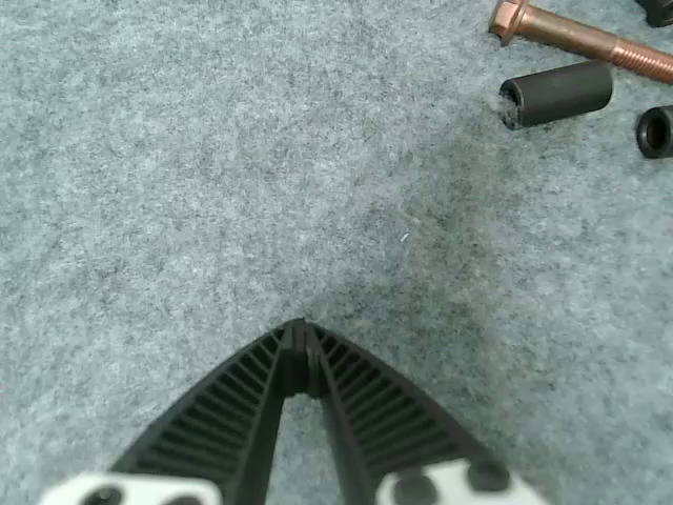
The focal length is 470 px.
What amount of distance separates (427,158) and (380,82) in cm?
3.7

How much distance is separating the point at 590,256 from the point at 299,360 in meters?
0.11

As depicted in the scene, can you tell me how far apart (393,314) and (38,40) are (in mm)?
181

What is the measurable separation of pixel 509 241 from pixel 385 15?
4.15 inches

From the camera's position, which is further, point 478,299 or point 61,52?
point 61,52

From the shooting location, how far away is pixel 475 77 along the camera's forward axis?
185mm

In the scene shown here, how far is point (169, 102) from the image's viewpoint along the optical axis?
184 millimetres

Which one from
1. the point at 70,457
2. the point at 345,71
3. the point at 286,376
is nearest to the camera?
the point at 286,376

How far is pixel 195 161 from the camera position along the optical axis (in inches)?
6.97

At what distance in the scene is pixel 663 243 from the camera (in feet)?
0.54

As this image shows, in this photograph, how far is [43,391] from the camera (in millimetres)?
154

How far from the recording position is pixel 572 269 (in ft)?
0.54

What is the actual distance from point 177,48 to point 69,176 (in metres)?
0.07

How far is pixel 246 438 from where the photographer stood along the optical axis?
0.287 feet

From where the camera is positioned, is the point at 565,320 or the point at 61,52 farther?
the point at 61,52

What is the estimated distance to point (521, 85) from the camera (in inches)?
6.49

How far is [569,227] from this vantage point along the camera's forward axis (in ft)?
0.55

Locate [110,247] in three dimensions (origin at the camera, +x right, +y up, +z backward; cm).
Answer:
(-7.9, 0.2, -16.8)

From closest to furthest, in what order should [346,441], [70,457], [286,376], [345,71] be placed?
[346,441]
[286,376]
[70,457]
[345,71]

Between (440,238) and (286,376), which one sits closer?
(286,376)

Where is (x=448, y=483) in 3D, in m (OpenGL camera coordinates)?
(0.017, -0.035, -0.072)

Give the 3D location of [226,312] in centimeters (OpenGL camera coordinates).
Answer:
(-3.7, -2.1, -16.1)

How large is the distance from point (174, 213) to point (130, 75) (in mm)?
63
